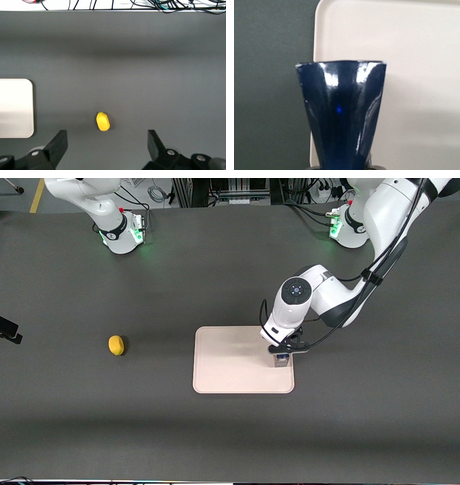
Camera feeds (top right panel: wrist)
How far does the camera sit from the cookie box at pixel [341, 129]?
Approx. 9.7 centimetres
Does the point at [375, 96] fall at a range of less than 20 centimetres from the camera? Reply YES or NO.
YES
By how much does the camera's distance to the point at [337, 0] exceed its distance to the point at [332, 69]?
Approx. 12.5 centimetres
In terms of depth, which comes first from the camera: the point at [399, 105] or the point at [334, 121]?
The point at [334, 121]
Need to know if the point at [298, 92] is further from the camera than the point at [370, 111]. Reply YES or NO.
YES
How far is the point at [399, 105] away from the point at [334, 121]?
Approx. 15.2 centimetres
